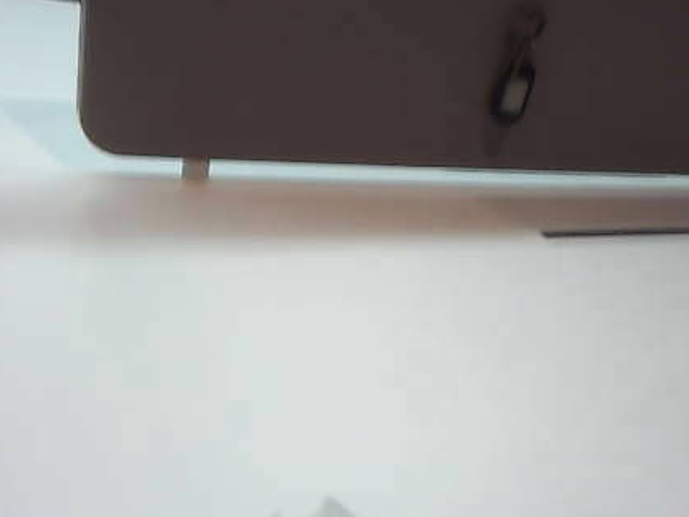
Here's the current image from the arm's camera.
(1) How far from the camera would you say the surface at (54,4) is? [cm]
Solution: 118 centimetres
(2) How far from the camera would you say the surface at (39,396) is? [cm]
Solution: 38 centimetres
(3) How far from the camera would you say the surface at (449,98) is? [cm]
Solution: 75 centimetres
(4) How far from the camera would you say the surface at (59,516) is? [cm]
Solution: 31 centimetres
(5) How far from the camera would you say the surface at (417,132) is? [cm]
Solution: 75 centimetres
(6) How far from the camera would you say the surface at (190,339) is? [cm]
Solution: 45 centimetres
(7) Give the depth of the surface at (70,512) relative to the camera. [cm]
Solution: 31 centimetres
